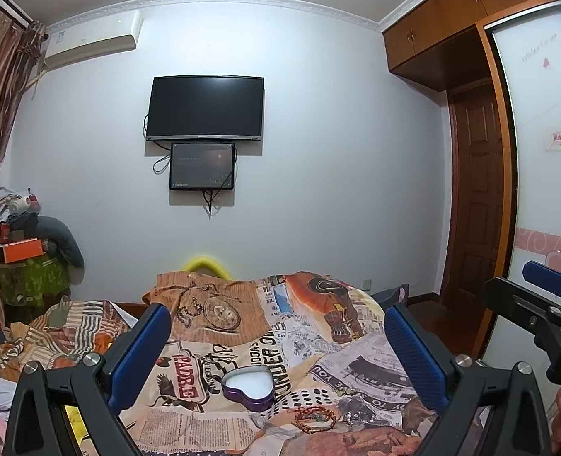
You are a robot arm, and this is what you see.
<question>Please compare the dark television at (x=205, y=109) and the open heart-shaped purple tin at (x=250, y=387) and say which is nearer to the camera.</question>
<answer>The open heart-shaped purple tin.</answer>
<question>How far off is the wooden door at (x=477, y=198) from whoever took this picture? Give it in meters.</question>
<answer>1.62 m.</answer>
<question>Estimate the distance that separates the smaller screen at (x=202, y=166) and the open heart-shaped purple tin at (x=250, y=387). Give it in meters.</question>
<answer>1.30 m.</answer>
